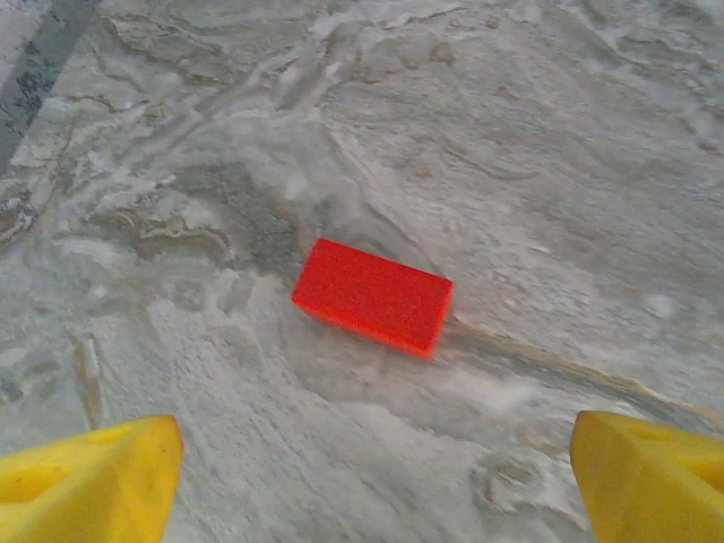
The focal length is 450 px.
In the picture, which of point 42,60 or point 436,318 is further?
point 42,60

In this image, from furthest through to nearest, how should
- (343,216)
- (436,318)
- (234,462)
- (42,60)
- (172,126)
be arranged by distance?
(42,60) → (172,126) → (343,216) → (234,462) → (436,318)

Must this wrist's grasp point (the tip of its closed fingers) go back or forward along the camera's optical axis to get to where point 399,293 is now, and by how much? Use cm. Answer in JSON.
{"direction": "forward", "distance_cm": 8.3}

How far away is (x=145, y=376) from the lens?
8.32 inches

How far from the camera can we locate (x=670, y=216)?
19.8cm

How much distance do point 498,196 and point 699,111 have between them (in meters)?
0.11

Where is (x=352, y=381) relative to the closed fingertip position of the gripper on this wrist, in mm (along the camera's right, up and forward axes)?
(-8, -13, 103)

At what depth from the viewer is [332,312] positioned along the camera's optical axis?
0.584 feet

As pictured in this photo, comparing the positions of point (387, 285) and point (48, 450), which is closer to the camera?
point (48, 450)

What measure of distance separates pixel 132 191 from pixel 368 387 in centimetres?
17.0

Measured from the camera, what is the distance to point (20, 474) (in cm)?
7.1

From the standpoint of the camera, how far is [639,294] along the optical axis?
0.623 feet

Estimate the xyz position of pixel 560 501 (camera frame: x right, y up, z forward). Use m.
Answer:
(0.075, -0.089, 0.171)

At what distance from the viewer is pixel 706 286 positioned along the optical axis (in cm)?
18.7

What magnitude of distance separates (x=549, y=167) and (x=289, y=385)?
6.31 inches

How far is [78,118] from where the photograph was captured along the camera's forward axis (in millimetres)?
270

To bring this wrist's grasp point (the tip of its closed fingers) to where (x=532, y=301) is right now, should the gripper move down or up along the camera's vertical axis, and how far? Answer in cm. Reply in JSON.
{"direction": "up", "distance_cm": 2.2}

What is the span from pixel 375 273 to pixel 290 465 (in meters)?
0.09

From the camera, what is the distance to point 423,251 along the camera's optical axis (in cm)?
21.0

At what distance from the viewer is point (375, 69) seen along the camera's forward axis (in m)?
0.25

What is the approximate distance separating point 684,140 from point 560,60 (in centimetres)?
7.3

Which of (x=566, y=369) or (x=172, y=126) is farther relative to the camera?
(x=172, y=126)

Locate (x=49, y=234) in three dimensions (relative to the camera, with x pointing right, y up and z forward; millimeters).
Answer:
(-178, 21, 245)

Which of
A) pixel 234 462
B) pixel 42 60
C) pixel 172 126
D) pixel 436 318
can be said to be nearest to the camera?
pixel 436 318

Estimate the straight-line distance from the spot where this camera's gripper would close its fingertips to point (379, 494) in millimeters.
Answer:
104

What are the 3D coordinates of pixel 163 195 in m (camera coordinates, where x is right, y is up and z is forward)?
(-0.112, 0.042, 0.242)

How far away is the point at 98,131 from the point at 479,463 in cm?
27.5
